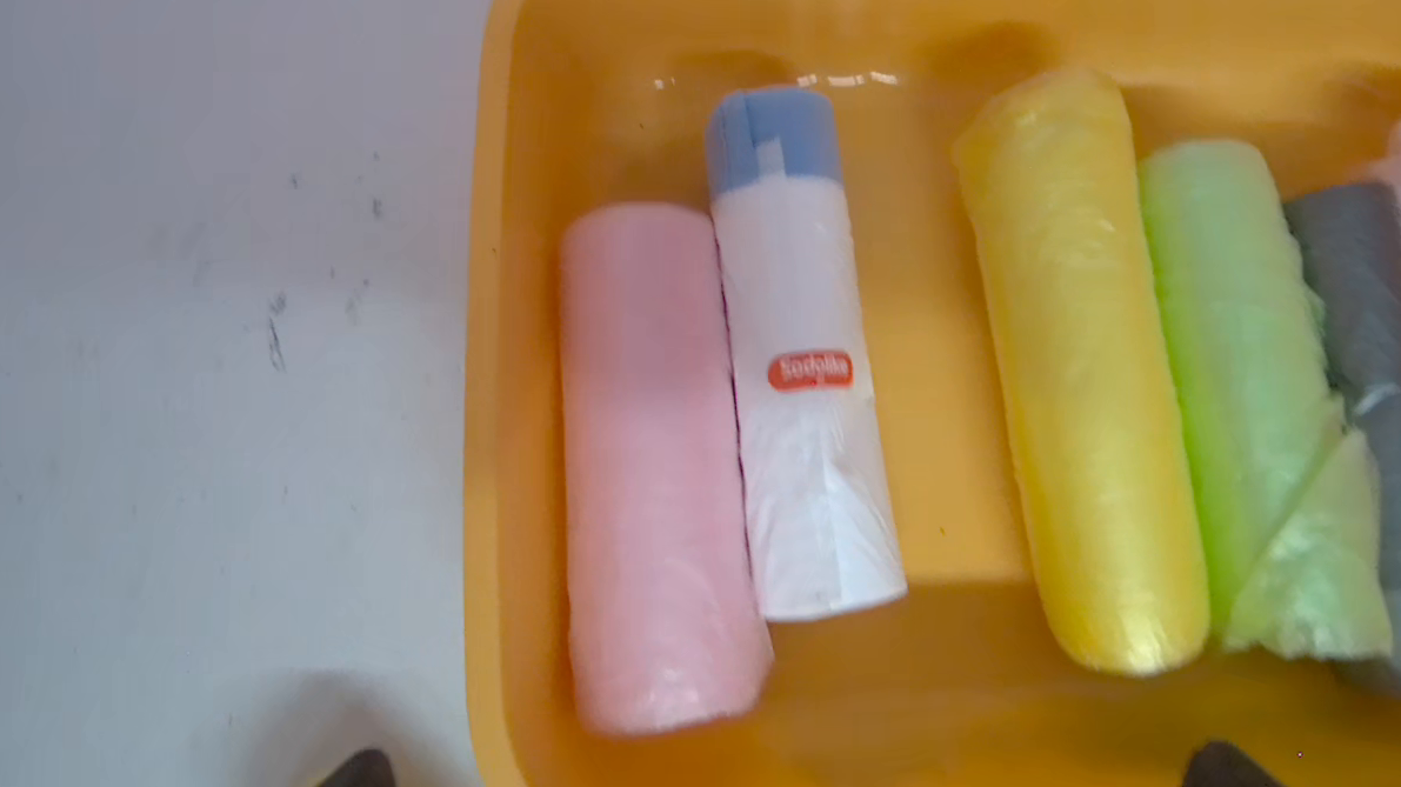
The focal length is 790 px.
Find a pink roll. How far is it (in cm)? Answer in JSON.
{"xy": [672, 640], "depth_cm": 20.3}
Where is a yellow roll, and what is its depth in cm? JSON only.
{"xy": [1048, 165], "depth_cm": 23.6}
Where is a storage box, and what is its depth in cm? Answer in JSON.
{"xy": [938, 767], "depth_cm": 22.5}
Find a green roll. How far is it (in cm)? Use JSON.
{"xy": [1283, 468], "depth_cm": 22.1}
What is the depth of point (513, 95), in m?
0.208
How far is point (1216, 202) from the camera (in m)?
0.242
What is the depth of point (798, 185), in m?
0.236
